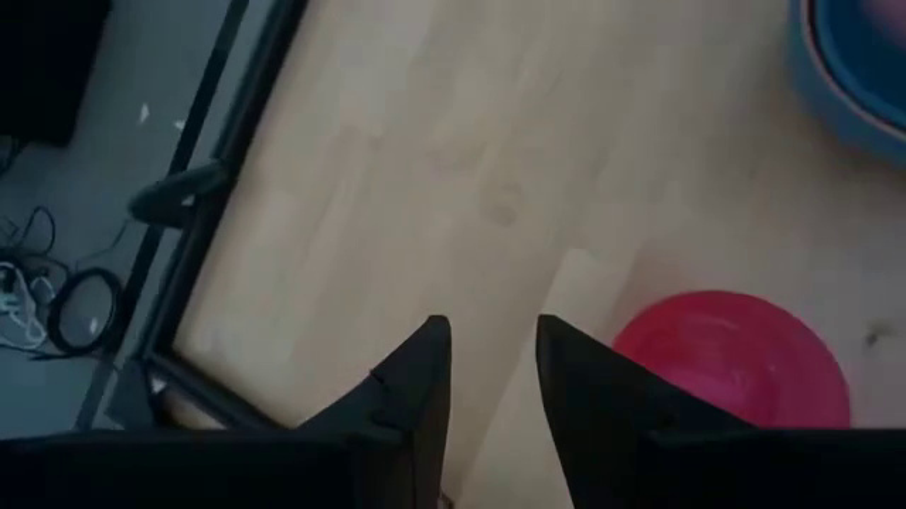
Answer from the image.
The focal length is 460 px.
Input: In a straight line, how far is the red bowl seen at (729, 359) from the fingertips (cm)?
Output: 23.7 cm
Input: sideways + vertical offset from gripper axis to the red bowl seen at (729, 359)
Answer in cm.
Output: 15.8 cm to the right and 9.9 cm down
